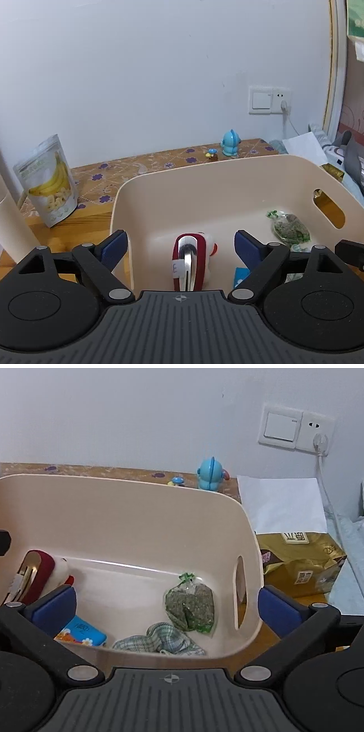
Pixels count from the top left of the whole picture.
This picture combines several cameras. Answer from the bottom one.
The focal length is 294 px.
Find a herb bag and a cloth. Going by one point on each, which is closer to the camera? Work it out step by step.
Herb bag: pixel (192, 607), depth ~ 28.5 cm
Cloth: pixel (160, 643), depth ~ 24.8 cm
Comparison: 24.8 < 28.5
Closer: cloth
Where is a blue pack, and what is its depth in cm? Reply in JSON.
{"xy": [83, 631], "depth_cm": 26.5}
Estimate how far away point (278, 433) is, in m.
0.58
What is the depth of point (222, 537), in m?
0.32
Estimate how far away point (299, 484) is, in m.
0.38
